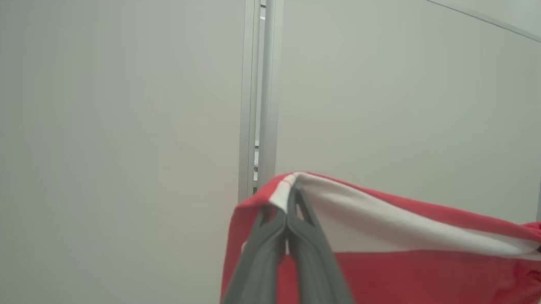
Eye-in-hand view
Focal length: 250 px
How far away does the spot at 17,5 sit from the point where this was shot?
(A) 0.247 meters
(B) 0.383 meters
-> (B) 0.383 meters
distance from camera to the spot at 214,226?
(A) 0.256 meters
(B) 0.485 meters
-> (B) 0.485 meters
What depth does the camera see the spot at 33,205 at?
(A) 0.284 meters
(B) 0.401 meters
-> (B) 0.401 meters
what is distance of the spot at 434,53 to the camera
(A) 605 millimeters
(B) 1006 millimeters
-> (A) 605 millimeters
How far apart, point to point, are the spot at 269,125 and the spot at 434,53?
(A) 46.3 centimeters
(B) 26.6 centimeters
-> (A) 46.3 centimeters
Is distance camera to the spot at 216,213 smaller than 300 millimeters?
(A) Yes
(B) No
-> (B) No
